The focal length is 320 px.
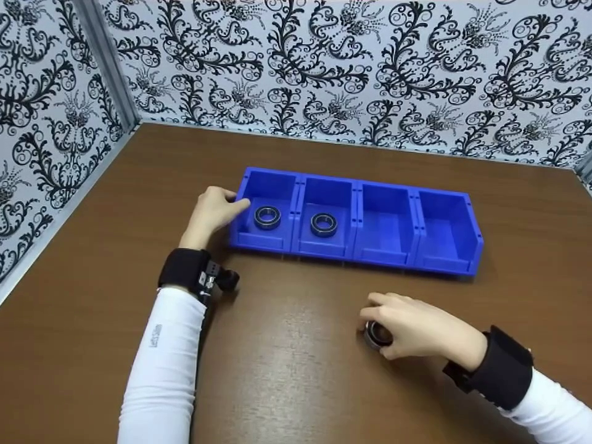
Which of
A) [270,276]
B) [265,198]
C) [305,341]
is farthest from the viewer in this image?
[265,198]

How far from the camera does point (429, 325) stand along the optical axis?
1.228 feet

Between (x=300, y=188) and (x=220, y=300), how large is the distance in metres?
0.237

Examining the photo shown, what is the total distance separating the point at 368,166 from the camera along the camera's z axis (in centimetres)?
82.3

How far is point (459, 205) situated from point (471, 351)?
34.2 centimetres

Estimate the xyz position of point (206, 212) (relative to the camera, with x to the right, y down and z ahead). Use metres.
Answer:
(-0.136, -0.015, 0.498)

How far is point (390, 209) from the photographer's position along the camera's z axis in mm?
626

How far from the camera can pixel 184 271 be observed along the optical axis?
1.453 feet

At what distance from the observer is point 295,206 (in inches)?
22.19

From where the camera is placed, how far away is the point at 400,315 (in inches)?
15.61

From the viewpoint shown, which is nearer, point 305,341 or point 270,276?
point 305,341

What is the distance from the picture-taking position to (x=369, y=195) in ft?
2.025

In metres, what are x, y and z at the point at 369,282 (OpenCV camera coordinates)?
(0.128, 0.104, 0.551)

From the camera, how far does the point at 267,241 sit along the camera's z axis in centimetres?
55.9

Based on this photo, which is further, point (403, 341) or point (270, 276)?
point (270, 276)

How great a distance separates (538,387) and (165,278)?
460 millimetres

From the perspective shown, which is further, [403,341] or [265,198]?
[265,198]

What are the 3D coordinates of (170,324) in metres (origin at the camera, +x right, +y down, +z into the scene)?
(-0.154, 0.125, 0.403)

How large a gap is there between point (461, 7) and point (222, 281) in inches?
25.40

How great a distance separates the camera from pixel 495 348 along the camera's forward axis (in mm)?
348

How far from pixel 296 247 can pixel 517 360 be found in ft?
1.112

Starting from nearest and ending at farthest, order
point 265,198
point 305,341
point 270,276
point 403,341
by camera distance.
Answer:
point 403,341 → point 305,341 → point 270,276 → point 265,198

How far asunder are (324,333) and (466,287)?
0.857 feet
